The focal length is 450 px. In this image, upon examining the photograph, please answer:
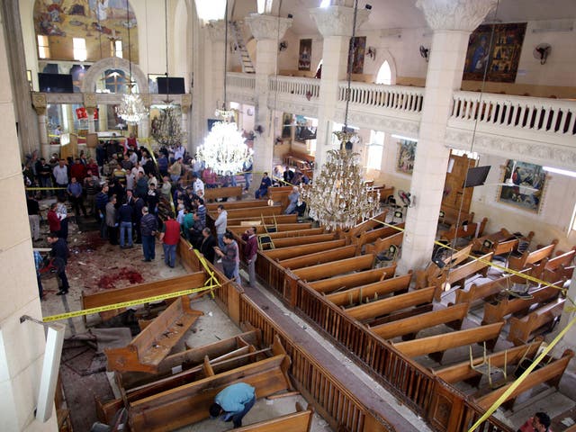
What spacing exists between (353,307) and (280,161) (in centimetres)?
1719

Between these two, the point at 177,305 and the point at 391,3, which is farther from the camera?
the point at 391,3

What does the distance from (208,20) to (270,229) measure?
11590 millimetres

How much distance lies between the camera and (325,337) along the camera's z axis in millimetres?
8547

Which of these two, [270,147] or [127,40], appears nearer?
[270,147]

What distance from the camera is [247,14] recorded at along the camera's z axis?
63.9 feet

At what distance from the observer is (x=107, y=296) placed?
812cm

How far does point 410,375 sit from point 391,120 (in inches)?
280

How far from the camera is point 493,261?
42.8 feet

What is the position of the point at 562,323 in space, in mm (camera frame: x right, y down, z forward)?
(4998, 1962, 8211)

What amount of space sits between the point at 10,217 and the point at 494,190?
14437 mm

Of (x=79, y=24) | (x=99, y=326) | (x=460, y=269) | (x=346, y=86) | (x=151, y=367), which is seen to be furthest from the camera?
(x=79, y=24)

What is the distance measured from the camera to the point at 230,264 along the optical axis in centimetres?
944

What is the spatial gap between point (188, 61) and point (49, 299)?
15.6 m

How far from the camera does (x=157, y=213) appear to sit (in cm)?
1315

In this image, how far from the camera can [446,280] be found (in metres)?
10.0

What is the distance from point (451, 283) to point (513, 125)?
12.4ft

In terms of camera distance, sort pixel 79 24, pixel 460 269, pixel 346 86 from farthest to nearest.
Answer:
pixel 79 24 > pixel 346 86 > pixel 460 269

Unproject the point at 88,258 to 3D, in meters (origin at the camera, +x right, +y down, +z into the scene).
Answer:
(-4.84, 1.04, 10.92)

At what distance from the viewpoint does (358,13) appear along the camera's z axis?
12508 mm

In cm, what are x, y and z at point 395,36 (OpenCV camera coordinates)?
(409, -683, 1712)

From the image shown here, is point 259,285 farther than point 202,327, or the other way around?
point 259,285

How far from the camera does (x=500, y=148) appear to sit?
9.30 m
